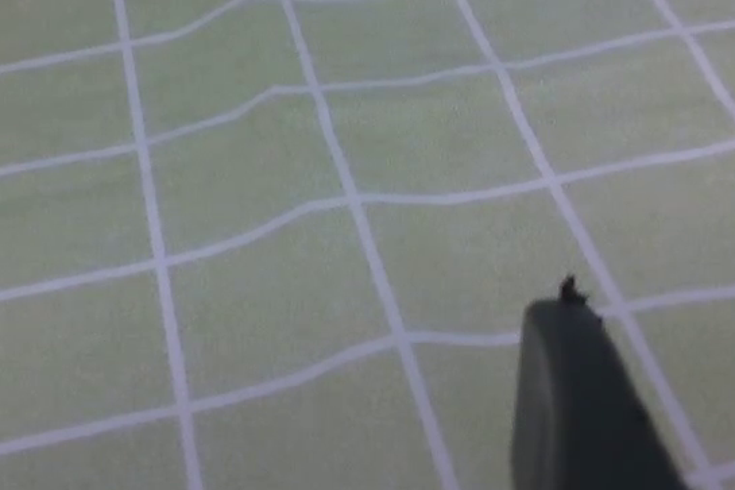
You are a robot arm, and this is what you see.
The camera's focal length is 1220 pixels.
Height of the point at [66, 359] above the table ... 0.000 m
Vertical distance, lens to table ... 0.222 m
